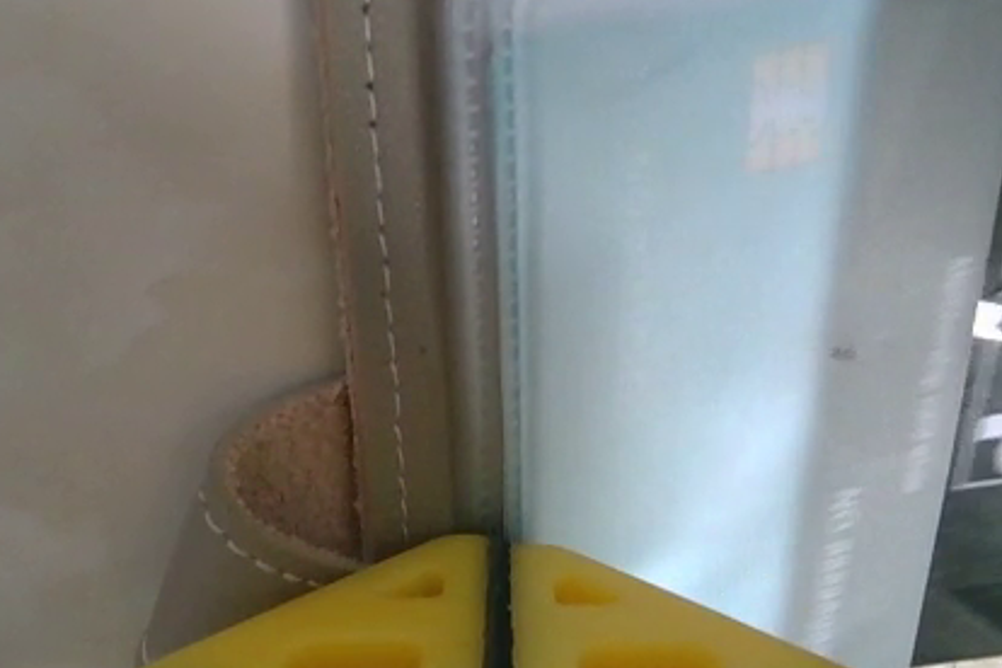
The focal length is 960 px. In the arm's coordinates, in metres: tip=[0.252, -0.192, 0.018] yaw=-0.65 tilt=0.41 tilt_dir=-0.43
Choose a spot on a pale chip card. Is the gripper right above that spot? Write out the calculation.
Pale chip card: pixel (703, 308)
Where the gripper would land: (476, 550)
Error right in the image ~ 0.018 m
Error up in the image ~ 0.030 m
Image right, in the arm's axes = (cos(yaw), sin(yaw)) = (cos(-0.65), sin(-0.65)) = (0.796, -0.605)
Image up, in the arm's axes = (-sin(yaw), cos(yaw)) = (0.605, 0.796)
Move = error right * image right + error up * image up = 0.018 * (0.796, -0.605) + 0.030 * (0.605, 0.796) = (0.032, 0.013) m
Goal = tip + move = (0.252, -0.192) + (0.032, 0.013) = (0.284, -0.179) m
Distance to move = sqrt(0.032**2 + 0.013**2) = 0.035 m
Lined up (within 0.02 m)? 0.035 >= 0.02, so no
